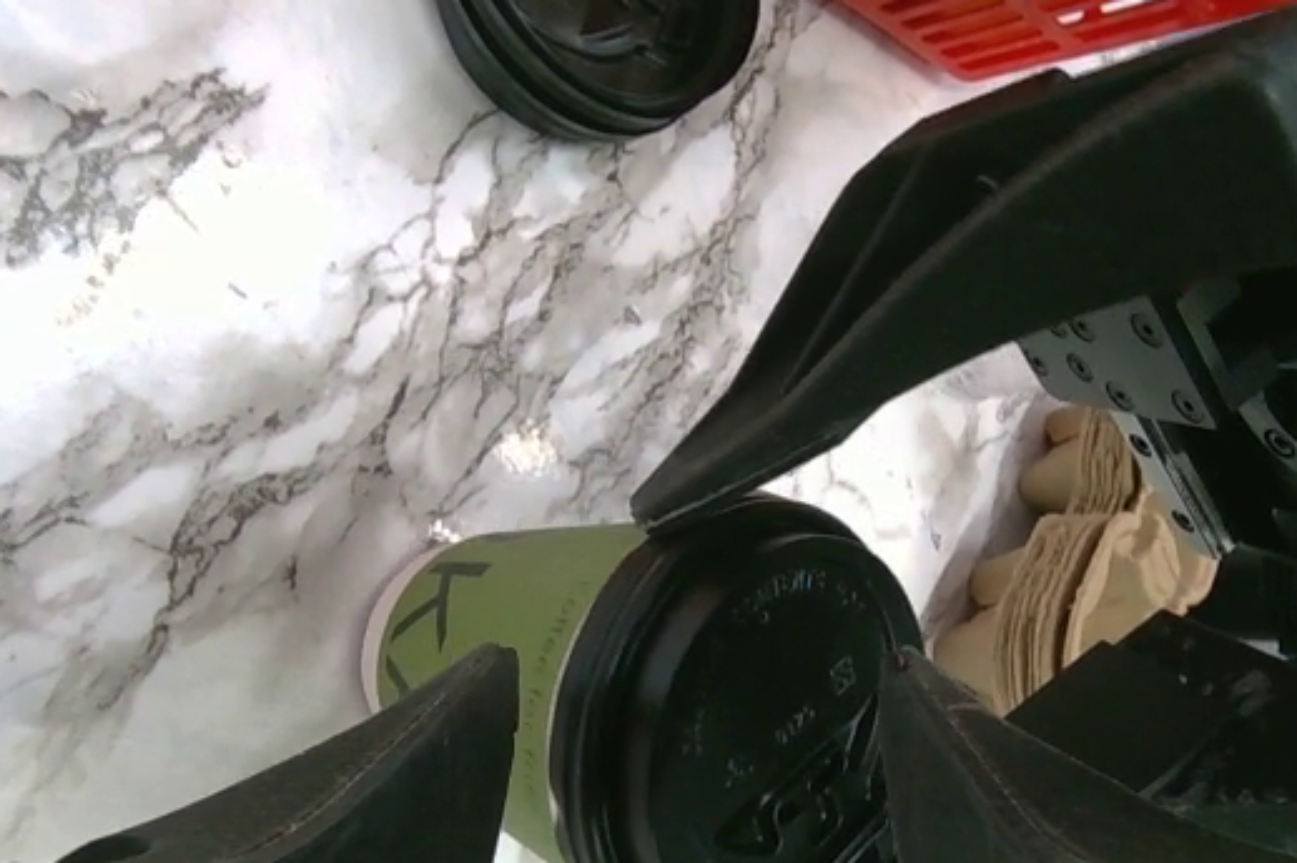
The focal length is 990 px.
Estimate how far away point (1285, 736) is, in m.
0.170
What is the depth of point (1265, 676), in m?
0.183
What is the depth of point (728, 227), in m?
0.344
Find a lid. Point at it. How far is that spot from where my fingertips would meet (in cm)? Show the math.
Where the fingertips would meet: at (694, 670), depth ≈ 14.9 cm
Lid: at (598, 33), depth ≈ 27.0 cm
Ahead = object depth - fingertip depth = 27.0 - 14.9 = 12.1 cm
Right of the fingertips ≈ -3.2 cm
Down from the fingertips ≈ -16.0 cm
Distance = sqrt(ahead^2 + right^2 + down^2) = sqrt(12.1^2 + (-3.2)^2 + (-16.0)^2) = 20.3 cm
